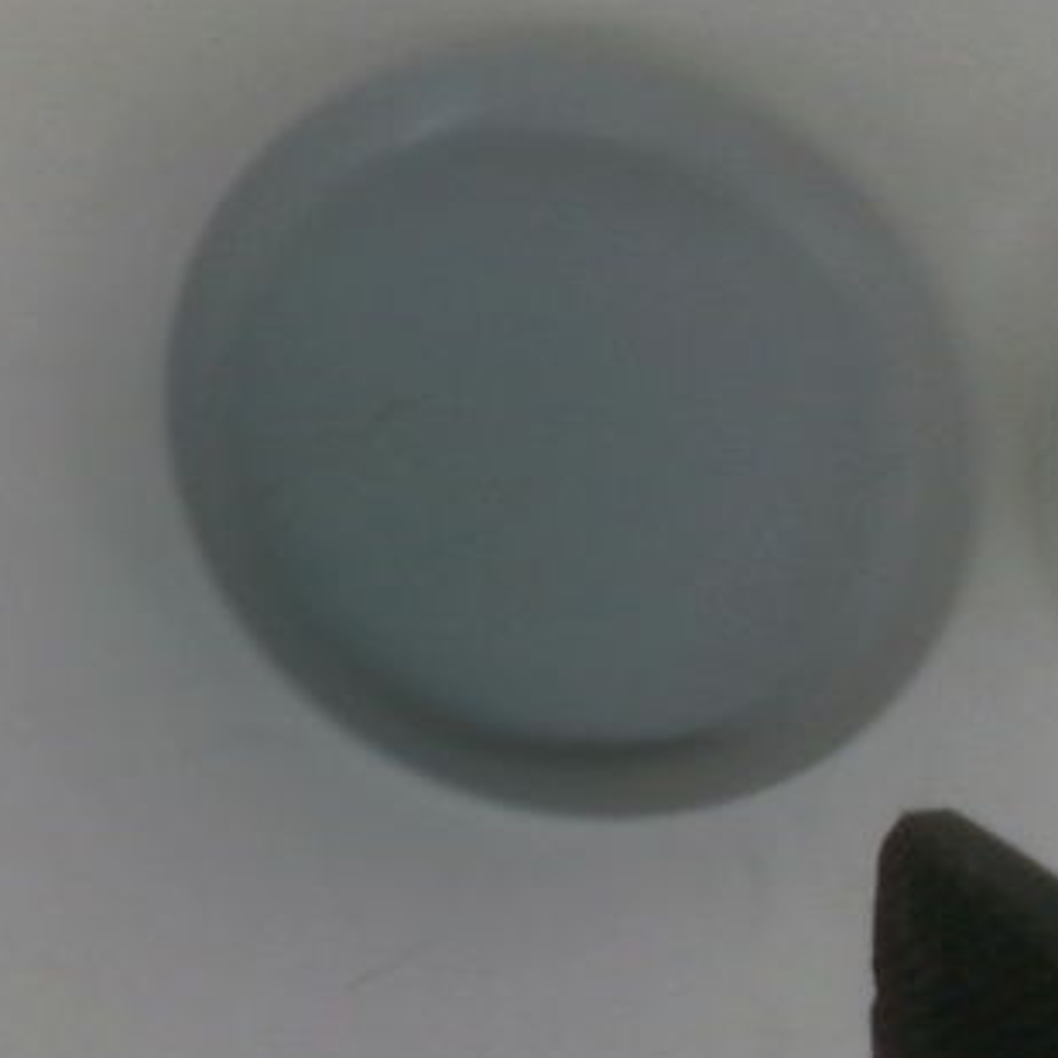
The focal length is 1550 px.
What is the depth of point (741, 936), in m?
0.328
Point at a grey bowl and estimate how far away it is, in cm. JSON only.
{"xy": [573, 426], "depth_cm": 35.0}
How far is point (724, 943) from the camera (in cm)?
32.7
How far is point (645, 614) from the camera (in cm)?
34.2
